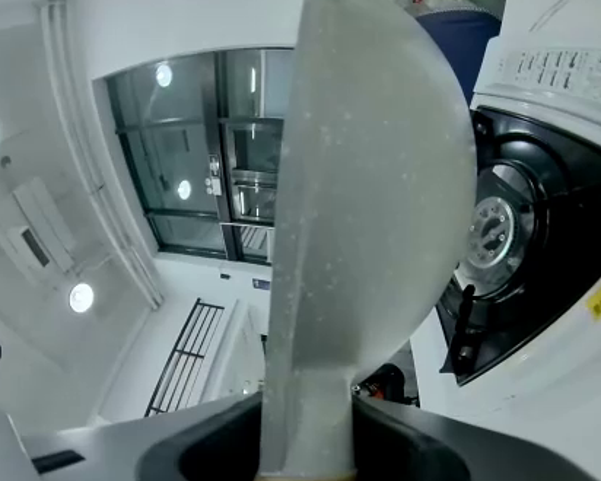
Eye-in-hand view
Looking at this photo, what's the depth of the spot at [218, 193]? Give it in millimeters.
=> Depth: 3368 millimeters.
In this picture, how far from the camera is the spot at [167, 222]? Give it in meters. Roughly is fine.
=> The spot at [167, 222] sits about 4.07 meters away.
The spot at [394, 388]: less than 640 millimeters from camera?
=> Nope.
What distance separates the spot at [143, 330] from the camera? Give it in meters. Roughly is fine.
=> Roughly 4.06 meters from the viewpoint.
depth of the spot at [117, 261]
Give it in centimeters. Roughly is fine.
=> The camera is 408 centimeters from the spot at [117, 261].
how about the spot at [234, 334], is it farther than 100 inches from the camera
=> Yep.
